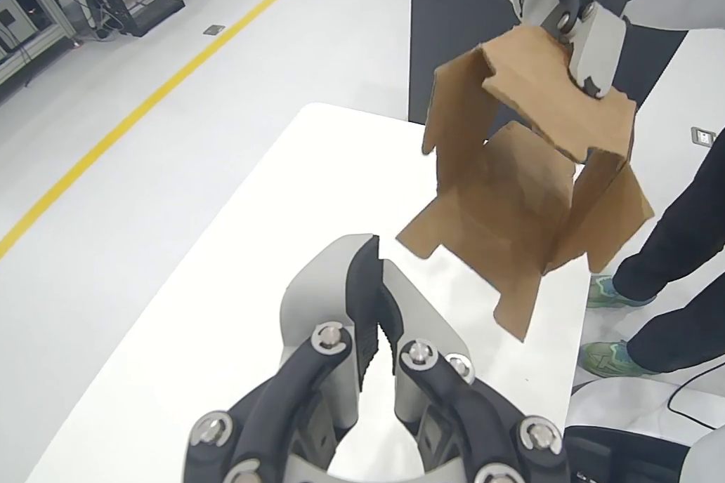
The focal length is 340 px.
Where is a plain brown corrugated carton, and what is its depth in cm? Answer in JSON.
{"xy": [508, 208], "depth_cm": 20.4}
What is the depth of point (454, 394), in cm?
7.5
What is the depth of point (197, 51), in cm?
208.3
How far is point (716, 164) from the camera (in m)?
0.656
